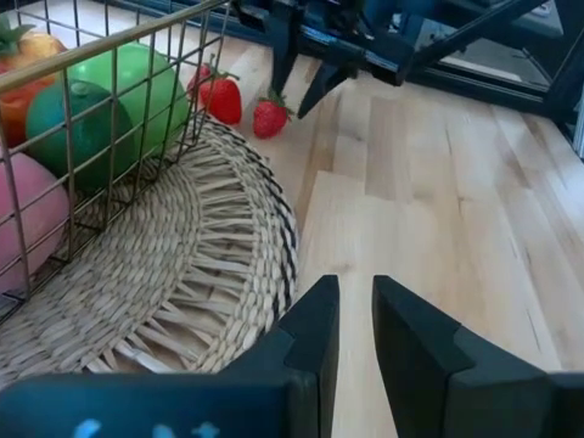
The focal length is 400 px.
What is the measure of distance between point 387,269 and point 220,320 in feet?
0.393

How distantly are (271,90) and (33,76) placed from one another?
0.866 ft

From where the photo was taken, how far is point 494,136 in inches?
18.72

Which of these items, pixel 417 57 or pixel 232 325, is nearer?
pixel 232 325

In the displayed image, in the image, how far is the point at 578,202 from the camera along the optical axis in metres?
0.389

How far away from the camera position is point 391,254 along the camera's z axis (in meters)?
0.283

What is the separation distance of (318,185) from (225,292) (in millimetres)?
137

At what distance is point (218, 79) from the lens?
1.232 feet

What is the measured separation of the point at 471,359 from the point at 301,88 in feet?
1.489

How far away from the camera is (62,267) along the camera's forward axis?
22.7cm

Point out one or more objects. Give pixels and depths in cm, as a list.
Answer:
- rough woven mat [196, 292]: 22.8 cm
- basket [110, 146]: 22.4 cm

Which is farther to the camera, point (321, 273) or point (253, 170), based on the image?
point (253, 170)

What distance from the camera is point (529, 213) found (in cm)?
35.6

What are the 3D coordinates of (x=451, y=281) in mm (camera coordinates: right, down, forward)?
(114, 45, 272)

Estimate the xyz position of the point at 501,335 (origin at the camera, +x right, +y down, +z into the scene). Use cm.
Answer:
(13.5, 7.5, 24.3)

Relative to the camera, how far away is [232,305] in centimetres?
22.2

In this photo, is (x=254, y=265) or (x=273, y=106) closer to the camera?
(x=254, y=265)

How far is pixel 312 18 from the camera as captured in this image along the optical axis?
355mm
